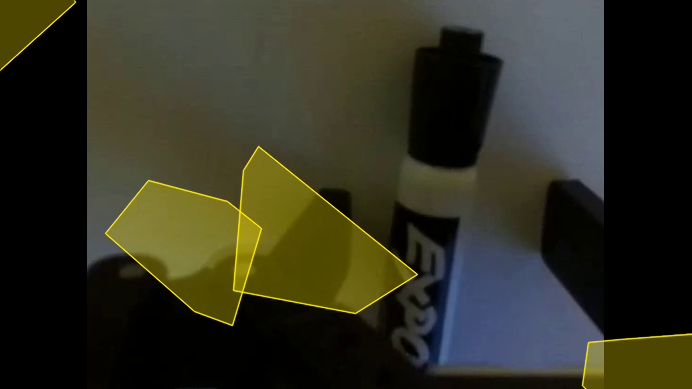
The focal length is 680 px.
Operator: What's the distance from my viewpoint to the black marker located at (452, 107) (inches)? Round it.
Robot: 5 in.
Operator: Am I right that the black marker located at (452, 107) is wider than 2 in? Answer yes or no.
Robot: No.
